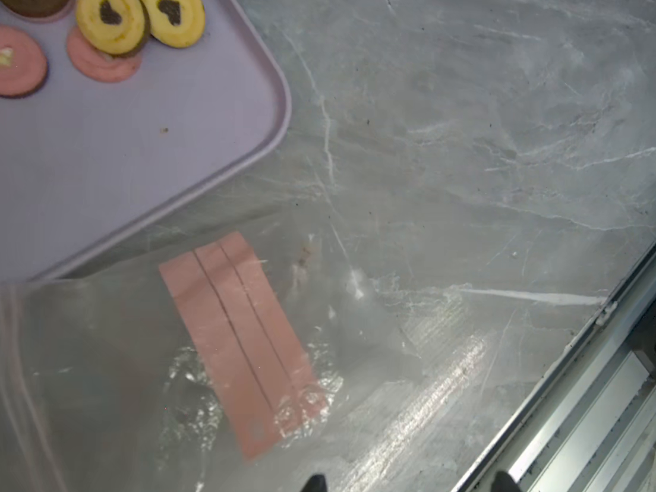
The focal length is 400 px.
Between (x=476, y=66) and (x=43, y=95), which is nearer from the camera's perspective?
(x=43, y=95)

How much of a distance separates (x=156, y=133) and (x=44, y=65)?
0.051m

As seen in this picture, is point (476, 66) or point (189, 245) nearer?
point (189, 245)

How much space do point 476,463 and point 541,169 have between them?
181 millimetres

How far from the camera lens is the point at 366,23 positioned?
25.6cm

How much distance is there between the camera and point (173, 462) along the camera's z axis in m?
0.203

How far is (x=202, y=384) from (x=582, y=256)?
0.239 meters

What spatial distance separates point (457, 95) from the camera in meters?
0.253

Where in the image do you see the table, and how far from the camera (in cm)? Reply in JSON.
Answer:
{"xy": [472, 104], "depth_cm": 25.3}

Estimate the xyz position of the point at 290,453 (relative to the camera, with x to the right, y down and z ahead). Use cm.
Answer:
(-1.7, 9.9, 20.7)

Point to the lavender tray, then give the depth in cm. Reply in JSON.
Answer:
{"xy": [101, 166], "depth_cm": 22.4}

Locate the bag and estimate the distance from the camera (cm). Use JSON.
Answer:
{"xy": [120, 413], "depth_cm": 20.6}

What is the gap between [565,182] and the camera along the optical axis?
25.0cm

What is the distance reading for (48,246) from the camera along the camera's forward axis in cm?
21.5

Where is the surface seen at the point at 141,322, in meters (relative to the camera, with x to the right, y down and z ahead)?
(-0.086, 0.035, 0.214)

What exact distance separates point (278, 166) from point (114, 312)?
4.09 inches

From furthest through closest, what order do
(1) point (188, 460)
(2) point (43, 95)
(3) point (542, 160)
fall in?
(3) point (542, 160) > (2) point (43, 95) > (1) point (188, 460)

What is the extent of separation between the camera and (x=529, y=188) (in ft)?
0.808

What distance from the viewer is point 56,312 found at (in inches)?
8.33

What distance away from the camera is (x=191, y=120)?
0.232 meters
